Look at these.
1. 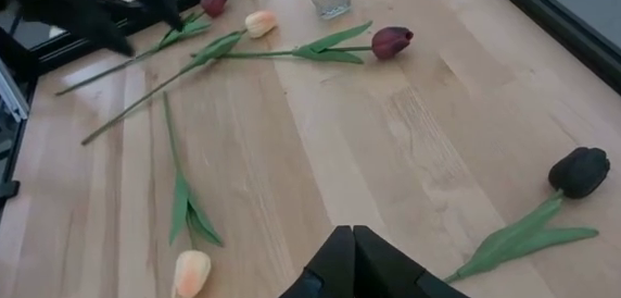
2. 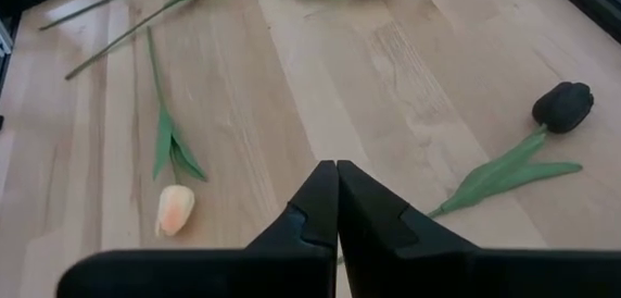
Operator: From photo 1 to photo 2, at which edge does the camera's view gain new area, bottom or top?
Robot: Bottom.
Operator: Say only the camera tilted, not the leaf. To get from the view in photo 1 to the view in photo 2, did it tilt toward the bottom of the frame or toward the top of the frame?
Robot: Toward the bottom of the frame.
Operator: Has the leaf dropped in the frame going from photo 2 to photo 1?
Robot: Yes.
